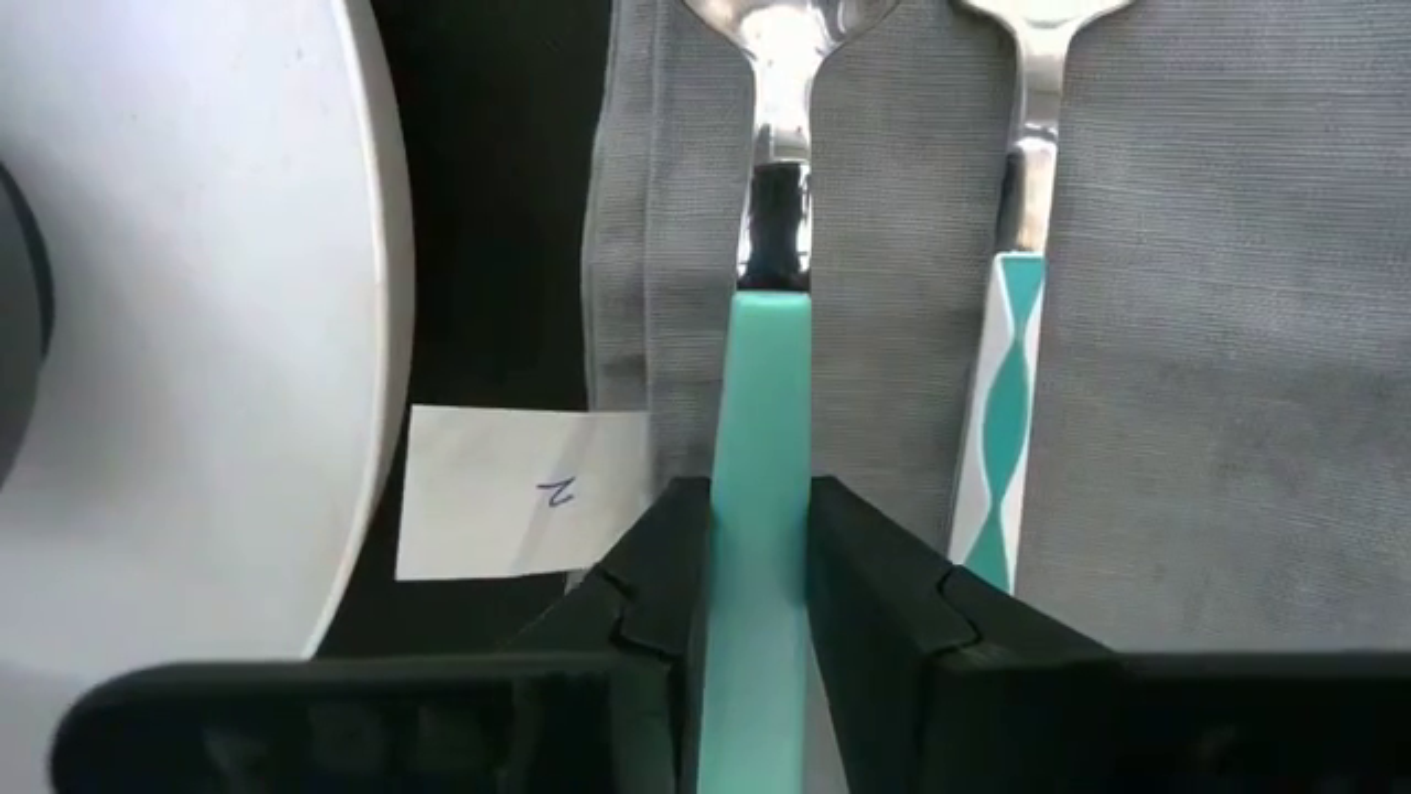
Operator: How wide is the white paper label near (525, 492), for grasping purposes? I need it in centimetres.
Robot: 2.5cm.
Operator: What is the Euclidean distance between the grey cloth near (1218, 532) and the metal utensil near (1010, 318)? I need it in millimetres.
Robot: 49mm.
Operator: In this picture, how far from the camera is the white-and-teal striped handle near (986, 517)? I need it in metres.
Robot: 0.106m.
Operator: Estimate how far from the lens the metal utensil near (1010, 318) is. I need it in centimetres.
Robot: 10.1cm.
